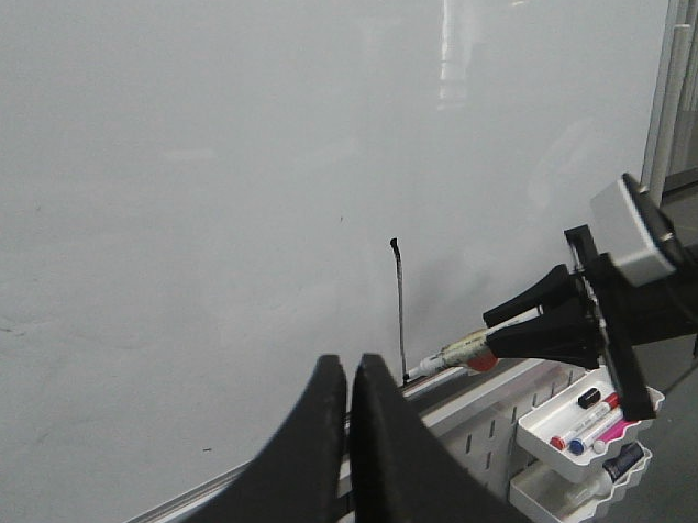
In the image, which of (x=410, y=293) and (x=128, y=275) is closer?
(x=128, y=275)

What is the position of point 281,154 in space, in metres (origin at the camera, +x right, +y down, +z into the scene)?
(-0.042, -0.067, 0.334)

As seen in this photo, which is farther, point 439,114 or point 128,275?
point 439,114

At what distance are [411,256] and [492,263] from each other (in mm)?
115

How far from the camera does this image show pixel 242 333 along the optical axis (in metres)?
0.35

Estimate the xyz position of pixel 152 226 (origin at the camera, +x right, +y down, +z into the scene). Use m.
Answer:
(-0.107, -0.019, 0.296)

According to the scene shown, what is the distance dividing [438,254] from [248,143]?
0.20m

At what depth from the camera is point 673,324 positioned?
0.33 metres

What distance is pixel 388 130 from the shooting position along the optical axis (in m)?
0.38

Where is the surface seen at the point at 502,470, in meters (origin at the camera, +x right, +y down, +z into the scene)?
(0.181, 0.246, 0.654)

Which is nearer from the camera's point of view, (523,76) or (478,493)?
(478,493)

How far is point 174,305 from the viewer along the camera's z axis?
1.039 feet

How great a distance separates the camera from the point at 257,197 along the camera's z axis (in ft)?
1.09

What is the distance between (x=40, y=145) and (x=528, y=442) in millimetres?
578

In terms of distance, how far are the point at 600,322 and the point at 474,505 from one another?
31.4 cm

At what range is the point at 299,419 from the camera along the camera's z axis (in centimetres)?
8.5

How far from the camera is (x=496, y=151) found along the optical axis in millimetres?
469

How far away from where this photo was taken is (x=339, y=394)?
94mm

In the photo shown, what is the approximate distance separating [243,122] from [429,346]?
0.27 metres

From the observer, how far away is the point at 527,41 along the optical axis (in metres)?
0.45

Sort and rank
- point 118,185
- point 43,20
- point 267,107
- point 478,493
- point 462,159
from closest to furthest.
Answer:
1. point 478,493
2. point 43,20
3. point 118,185
4. point 267,107
5. point 462,159

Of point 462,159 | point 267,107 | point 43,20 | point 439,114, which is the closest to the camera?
point 43,20

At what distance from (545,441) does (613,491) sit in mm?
119
